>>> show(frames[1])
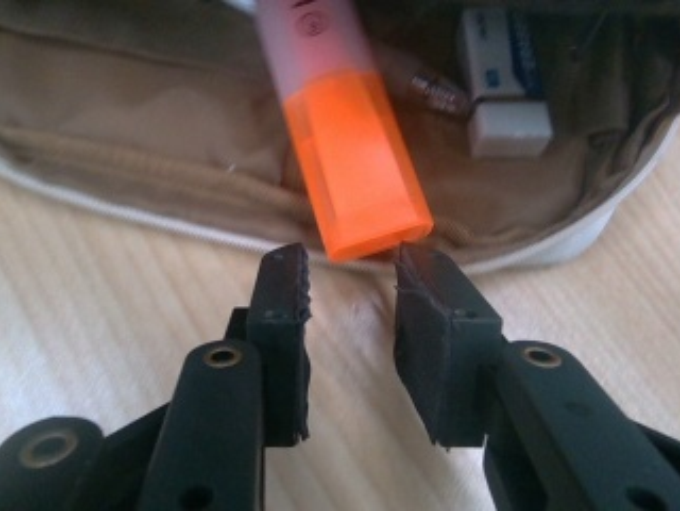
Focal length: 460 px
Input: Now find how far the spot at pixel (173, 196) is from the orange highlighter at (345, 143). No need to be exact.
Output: About 5 centimeters
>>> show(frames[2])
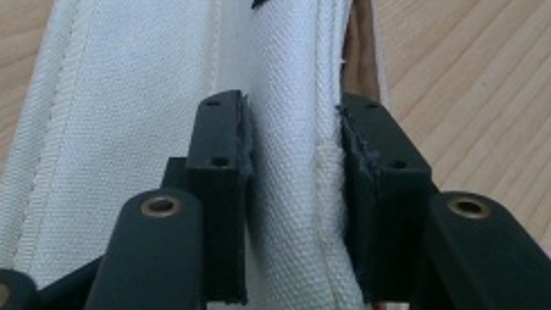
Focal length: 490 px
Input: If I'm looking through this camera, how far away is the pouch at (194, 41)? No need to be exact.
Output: About 17 centimeters
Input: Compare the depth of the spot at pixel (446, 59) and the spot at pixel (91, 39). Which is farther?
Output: The spot at pixel (446, 59)
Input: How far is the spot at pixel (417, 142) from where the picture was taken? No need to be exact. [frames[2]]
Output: About 18 centimeters
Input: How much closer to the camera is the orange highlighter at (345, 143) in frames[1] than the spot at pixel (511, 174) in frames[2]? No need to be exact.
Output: 7 centimeters
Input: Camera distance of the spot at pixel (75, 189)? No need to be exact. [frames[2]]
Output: About 14 centimeters
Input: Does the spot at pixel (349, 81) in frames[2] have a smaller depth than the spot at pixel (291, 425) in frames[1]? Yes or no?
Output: No
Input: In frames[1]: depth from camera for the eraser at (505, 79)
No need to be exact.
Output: About 12 centimeters
